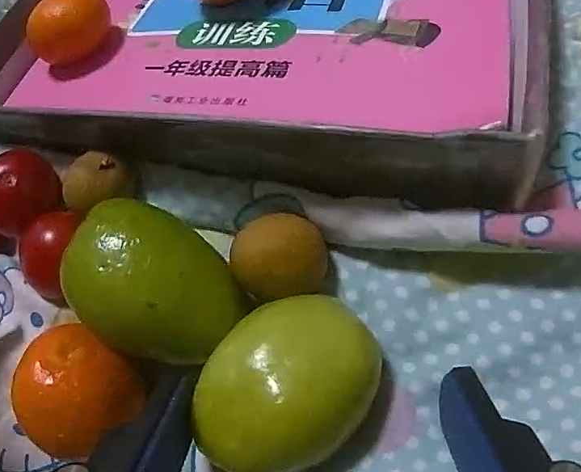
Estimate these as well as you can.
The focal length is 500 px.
[request] Is it the spot at pixel <379, 278> or the spot at pixel <419, 84> that's closer to the camera?
[reply] spot at pixel <379, 278>
[request] How far does the camera sit from the pink book @ <326, 47>? I need it in cm. Digits only.
[reply] 16.9
[request] is the spot at pixel <530, 431> behind the tray @ <246, 148> depth-wise
[reply] no
[request] Can you tell me which is farther away, the spot at pixel <524, 415> or the spot at pixel <243, 52>?
[reply] spot at pixel <243, 52>
